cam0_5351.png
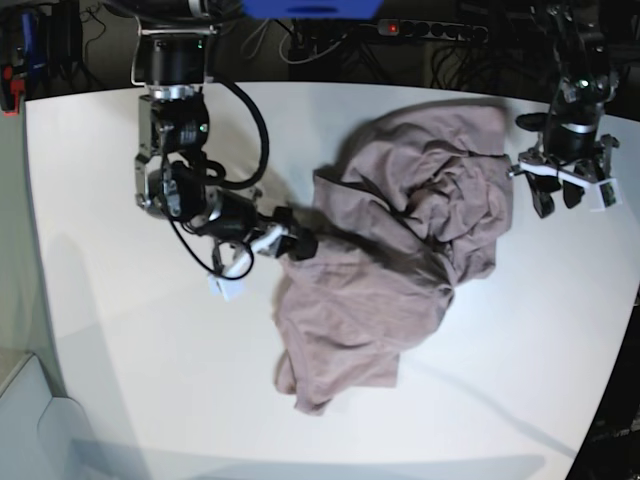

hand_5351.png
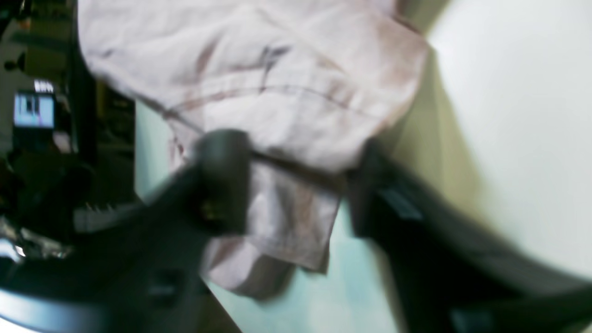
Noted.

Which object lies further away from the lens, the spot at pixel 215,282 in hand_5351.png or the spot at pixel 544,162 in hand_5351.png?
spot at pixel 215,282 in hand_5351.png
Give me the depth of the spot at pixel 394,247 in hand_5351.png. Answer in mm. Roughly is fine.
79
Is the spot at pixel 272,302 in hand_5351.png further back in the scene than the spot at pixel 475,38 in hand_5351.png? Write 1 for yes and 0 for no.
1
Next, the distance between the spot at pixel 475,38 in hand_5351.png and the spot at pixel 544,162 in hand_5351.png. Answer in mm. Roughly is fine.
56
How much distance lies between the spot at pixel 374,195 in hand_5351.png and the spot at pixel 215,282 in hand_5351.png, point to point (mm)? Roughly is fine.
193
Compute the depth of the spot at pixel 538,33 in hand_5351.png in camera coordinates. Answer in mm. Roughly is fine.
91
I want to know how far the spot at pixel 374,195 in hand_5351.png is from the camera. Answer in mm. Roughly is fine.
83
